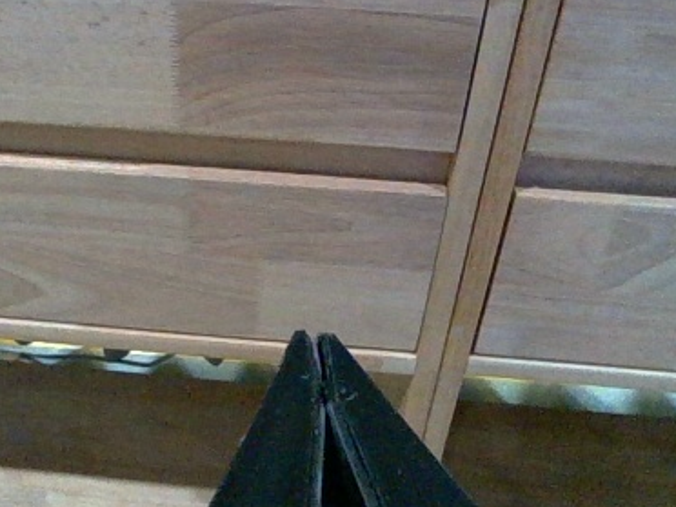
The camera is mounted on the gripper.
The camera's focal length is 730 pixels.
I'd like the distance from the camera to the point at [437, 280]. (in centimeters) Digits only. 47.7
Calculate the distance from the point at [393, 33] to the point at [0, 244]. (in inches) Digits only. 11.3
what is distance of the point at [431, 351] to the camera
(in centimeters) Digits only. 51.4
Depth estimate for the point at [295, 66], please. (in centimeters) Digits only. 39.0
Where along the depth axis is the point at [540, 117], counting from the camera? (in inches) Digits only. 16.4
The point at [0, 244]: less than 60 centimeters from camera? Yes
